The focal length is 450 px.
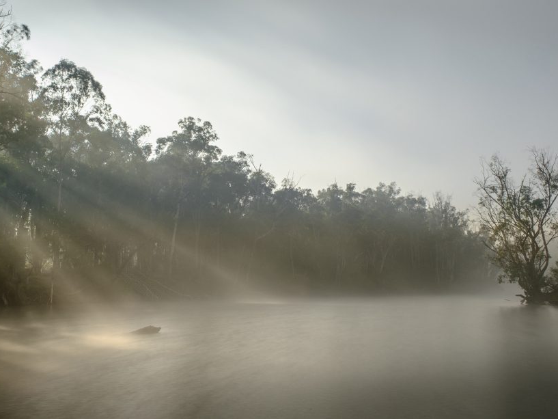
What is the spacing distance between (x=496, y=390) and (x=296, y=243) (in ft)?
181

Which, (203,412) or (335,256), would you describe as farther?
(335,256)

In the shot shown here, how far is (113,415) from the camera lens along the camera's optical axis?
8.39m

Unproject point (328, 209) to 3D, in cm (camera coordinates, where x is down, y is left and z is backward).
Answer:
(0, -832, -7641)

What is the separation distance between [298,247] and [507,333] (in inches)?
1784

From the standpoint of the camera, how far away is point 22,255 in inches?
1272

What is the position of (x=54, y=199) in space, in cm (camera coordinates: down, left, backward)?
(-89, 1943, -3824)

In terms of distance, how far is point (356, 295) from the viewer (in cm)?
5958

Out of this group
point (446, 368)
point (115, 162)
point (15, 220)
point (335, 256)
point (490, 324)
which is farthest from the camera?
point (335, 256)

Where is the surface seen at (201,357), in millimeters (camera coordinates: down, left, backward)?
(4825, 2529, -14571)

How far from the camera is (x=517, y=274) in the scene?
40787mm

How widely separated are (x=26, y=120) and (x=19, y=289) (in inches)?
501

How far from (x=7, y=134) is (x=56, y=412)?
24.2 meters

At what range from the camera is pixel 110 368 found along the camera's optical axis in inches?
500

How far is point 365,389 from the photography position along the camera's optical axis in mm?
10582

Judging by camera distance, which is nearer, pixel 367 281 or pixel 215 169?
pixel 215 169

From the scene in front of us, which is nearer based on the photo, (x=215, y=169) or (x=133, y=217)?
(x=133, y=217)

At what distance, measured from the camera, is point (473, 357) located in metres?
14.9

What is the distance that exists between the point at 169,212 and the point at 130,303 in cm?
1267

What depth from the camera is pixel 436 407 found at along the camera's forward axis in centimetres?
907

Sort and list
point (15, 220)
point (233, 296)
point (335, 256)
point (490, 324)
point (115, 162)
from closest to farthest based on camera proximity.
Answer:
1. point (490, 324)
2. point (15, 220)
3. point (115, 162)
4. point (233, 296)
5. point (335, 256)

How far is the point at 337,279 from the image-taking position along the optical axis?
6723cm

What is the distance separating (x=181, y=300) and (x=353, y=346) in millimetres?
30852
